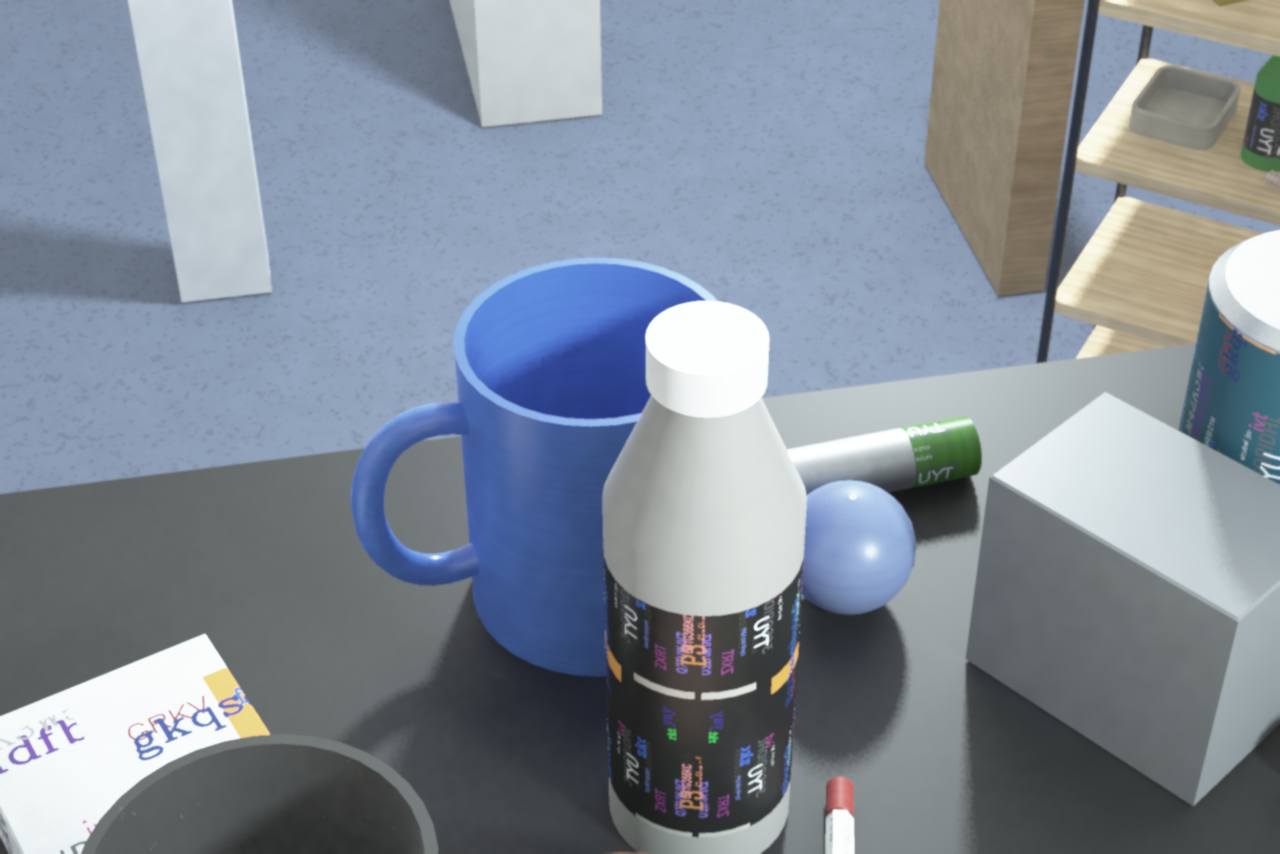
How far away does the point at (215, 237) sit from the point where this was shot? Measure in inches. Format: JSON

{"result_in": 91.8}

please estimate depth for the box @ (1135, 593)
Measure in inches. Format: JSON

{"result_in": 23.3}

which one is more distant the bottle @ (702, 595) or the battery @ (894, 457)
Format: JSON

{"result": "battery"}

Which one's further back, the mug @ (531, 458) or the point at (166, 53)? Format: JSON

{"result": "point at (166, 53)"}

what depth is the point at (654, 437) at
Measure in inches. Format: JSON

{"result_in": 20.5}

